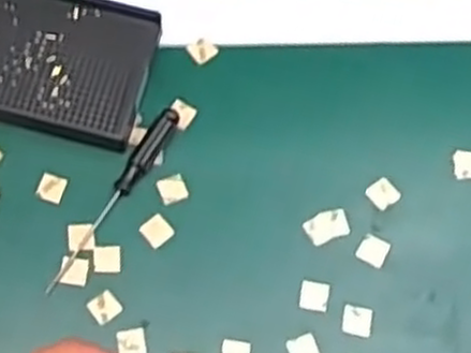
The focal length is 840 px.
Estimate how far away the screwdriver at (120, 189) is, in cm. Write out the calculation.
Opposite edges: (173, 109), (51, 292)
Real span parallel to the image plane ≈ 13.1 cm
Span in pixels = √((173 - 51)² + (292 - 109)²) = 220 px
Depth = focal length × real span / span in pixels = 840 × 13.1 / 220 = 50.0 cm
